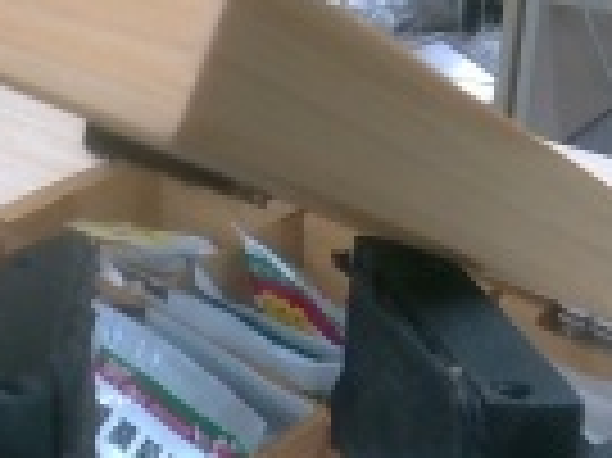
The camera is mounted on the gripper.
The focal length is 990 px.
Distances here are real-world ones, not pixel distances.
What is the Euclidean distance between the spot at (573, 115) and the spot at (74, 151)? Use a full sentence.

The Euclidean distance from the spot at (573, 115) to the spot at (74, 151) measures 1531 mm.

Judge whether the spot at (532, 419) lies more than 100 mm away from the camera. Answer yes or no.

no

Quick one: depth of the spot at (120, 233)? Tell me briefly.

The spot at (120, 233) sits 318 mm from the camera.

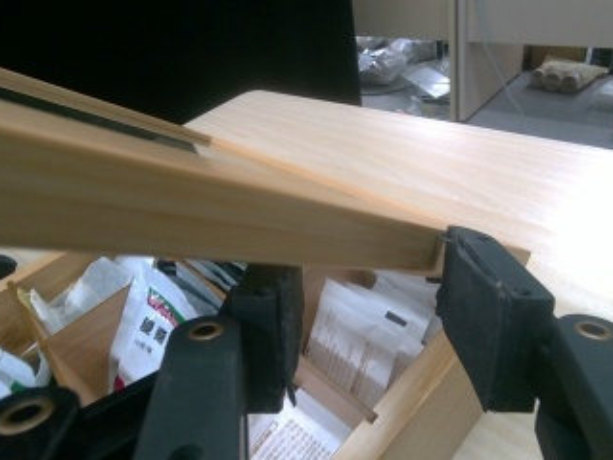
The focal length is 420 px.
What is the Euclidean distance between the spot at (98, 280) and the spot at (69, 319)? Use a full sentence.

The Euclidean distance from the spot at (98, 280) to the spot at (69, 319) measures 25 mm.

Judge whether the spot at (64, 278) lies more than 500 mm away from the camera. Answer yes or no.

no

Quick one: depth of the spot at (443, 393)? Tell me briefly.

The spot at (443, 393) sits 145 mm from the camera.

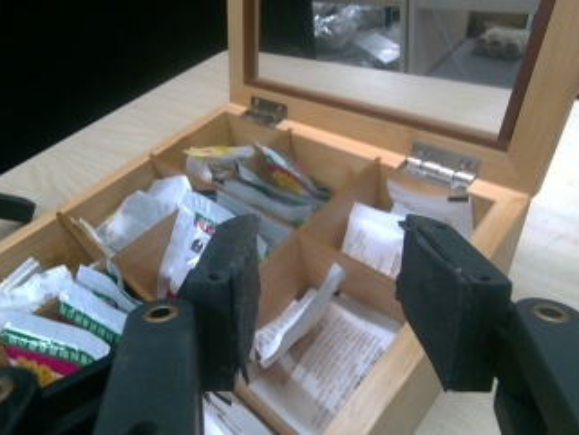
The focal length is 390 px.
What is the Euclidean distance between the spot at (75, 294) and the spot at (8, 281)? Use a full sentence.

The Euclidean distance from the spot at (75, 294) to the spot at (8, 281) measures 59 mm.

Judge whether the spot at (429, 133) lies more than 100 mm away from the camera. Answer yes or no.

yes

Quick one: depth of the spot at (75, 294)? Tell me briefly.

The spot at (75, 294) sits 185 mm from the camera.

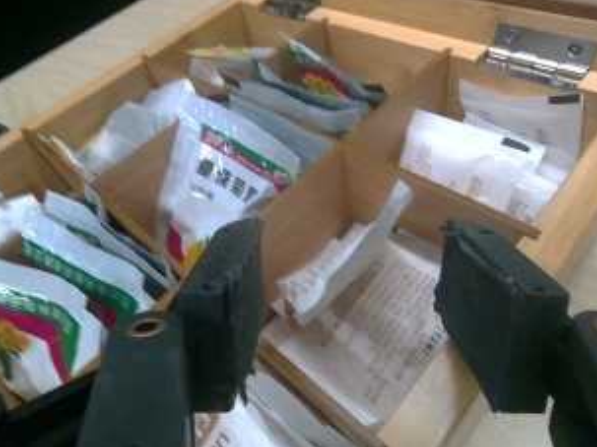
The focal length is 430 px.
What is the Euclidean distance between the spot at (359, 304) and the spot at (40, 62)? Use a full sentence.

The Euclidean distance from the spot at (359, 304) to the spot at (40, 62) measures 444 mm.

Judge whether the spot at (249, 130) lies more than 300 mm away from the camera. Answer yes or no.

no

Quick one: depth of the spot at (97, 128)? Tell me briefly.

The spot at (97, 128) sits 225 mm from the camera.

